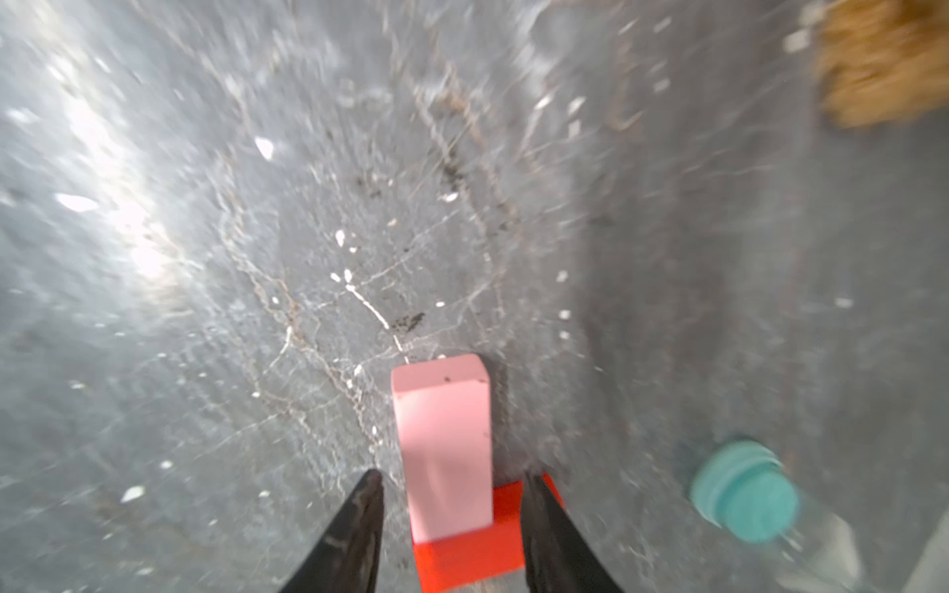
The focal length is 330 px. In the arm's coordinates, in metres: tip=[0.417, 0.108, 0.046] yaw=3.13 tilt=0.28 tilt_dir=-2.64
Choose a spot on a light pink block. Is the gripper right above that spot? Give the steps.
Light pink block: pixel (445, 443)
Where the gripper would land: (448, 448)
Gap right in the picture ≈ -0.002 m
Gap up in the picture ≈ 0.002 m
Picture right, in the arm's axes = (cos(yaw), sin(yaw)) = (cos(3.13), sin(3.13)) = (-1.000, 0.012)
Picture up, in the arm's axes = (-sin(yaw), cos(yaw)) = (-0.012, -1.000)
Move = gap right × picture right + gap up × picture up = -0.002 × (-1.000, 0.012) + 0.002 × (-0.012, -1.000) = (0.002, -0.002) m
Target = tip + move = (0.417, 0.108) + (0.002, -0.002) = (0.419, 0.106) m
Distance to move = √(0.002² + (-0.002)²) = 0.003 m
Lined up (within 0.02 m)? 0.003 < 0.02, so yes
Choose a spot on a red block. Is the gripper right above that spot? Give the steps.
Red block: pixel (473, 549)
Where the gripper would land: (448, 448)
Gap right in the picture ≈ 0.010 m
Gap up in the picture ≈ -0.046 m
Picture right, in the arm's axes = (cos(yaw), sin(yaw)) = (cos(3.13), sin(3.13)) = (-1.000, 0.012)
Picture up, in the arm's axes = (-sin(yaw), cos(yaw)) = (-0.012, -1.000)
Move = gap right × picture right + gap up × picture up = 0.010 × (-1.000, 0.012) + (-0.046) × (-0.012, -1.000) = (-0.009, 0.046) m
Target = tip + move = (0.417, 0.108) + (-0.009, 0.046) = (0.408, 0.154) m
Distance to move = √((-0.009)² + 0.046²) = 0.047 m
Lined up (within 0.02 m)? 0.047 ≥ 0.02, so no
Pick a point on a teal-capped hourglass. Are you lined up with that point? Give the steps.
Teal-capped hourglass: pixel (744, 497)
Where the gripper would land: (448, 448)
Gap right in the picture ≈ 0.132 m
Gap up in the picture ≈ -0.045 m
Picture right, in the arm's axes = (cos(yaw), sin(yaw)) = (cos(3.13), sin(3.13)) = (-1.000, 0.012)
Picture up, in the arm's axes = (-sin(yaw), cos(yaw)) = (-0.012, -1.000)
Move = gap right × picture right + gap up × picture up = 0.132 × (-1.000, 0.012) + (-0.045) × (-0.012, -1.000) = (-0.131, 0.047) m
Target = tip + move = (0.417, 0.108) + (-0.131, 0.047) = (0.286, 0.155) m
Distance to move = √((-0.131)² + 0.047²) = 0.139 m
Lined up (within 0.02 m)? 0.139 ≥ 0.02, so no
